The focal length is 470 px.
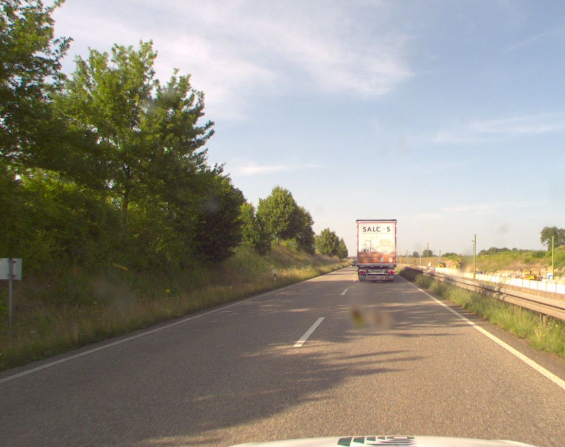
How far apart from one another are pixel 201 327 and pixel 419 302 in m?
8.02

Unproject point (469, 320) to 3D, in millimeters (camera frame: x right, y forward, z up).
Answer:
(4577, 10690, -2306)

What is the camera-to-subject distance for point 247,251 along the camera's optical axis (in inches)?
1641

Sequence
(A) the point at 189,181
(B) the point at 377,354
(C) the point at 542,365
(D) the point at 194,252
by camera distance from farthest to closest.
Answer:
(D) the point at 194,252, (A) the point at 189,181, (B) the point at 377,354, (C) the point at 542,365

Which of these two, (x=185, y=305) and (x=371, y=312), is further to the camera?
(x=185, y=305)

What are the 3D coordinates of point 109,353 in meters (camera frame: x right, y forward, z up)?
(-2.87, 8.68, -2.24)

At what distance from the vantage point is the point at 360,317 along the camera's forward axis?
479 inches

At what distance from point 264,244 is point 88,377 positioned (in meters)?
40.8

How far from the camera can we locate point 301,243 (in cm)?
7466

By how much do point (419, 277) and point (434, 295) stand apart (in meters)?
10.5

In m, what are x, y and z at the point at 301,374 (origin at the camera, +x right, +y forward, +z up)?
(0.30, 6.26, -2.00)

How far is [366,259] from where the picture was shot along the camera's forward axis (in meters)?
29.0

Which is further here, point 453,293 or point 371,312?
point 453,293

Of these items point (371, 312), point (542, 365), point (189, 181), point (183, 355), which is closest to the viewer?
point (542, 365)

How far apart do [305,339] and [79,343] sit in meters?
4.18

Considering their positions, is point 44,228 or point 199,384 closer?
point 199,384

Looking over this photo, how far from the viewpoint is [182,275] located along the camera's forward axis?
79.5ft

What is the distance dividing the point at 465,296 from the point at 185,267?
50.1 feet

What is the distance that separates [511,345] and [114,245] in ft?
52.9

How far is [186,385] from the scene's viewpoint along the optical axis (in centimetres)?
605

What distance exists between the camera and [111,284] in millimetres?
18128

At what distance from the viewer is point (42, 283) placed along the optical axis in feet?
50.6

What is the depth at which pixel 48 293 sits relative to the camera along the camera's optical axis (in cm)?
1454
